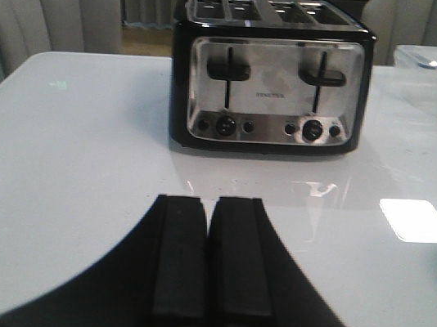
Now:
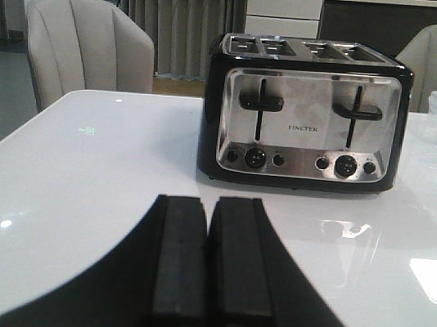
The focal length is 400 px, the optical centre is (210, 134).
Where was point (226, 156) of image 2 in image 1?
[197, 125]
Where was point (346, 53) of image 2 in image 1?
[313, 12]
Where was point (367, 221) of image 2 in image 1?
[333, 181]
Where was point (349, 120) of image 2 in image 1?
[314, 86]
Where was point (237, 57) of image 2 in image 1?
[202, 25]
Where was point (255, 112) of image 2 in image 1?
[223, 81]
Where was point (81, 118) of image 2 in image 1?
[47, 85]
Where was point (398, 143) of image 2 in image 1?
[361, 106]
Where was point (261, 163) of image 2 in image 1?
[231, 131]
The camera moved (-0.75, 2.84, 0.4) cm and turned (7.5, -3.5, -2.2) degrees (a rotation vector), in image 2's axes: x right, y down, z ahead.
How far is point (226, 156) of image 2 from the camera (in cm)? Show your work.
Match in image 1: (197, 125)
Lens distortion: small
Without the rotation = (197, 125) rotated by (-7.5, 3.5, 2.2) degrees = (221, 178)
Shift in y = 178 - 156 = 22 px
Pixels from centre = 178 - 134 = 44 px
Depth = (focal length · move down - pixels from centre · move ahead) / shift = (400 · 2.84 - 44 · 0.4) / 22 = (1136 - 17.6) / 22 = 1118.4 / 22 = 50.8 cm
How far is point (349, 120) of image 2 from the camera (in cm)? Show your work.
Match in image 1: (314, 86)
Lens distortion: small
Without the rotation = (314, 86) rotated by (-7.5, 3.5, 2.2) degrees = (341, 143)
Shift in y = 143 - 120 = 23 px
Pixels from centre = 143 - 134 = 9 px
Depth = (focal length · move down - pixels from centre · move ahead) / shift = (400 · 2.84 - 9 · 0.4) / 23 = (1136 - 3.6) / 23 = 1132.4 / 23 = 49.2 cm
